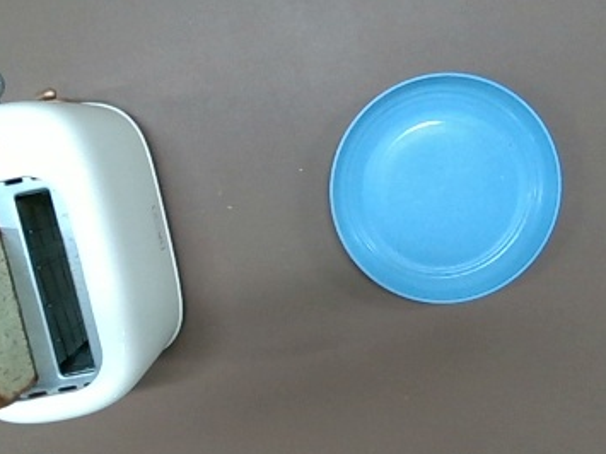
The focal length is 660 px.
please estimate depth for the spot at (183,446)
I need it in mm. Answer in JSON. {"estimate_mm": 634}
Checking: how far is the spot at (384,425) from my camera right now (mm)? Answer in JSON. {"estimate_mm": 626}
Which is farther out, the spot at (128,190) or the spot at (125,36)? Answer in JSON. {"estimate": "spot at (125,36)"}
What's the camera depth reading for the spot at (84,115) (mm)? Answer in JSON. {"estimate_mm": 482}
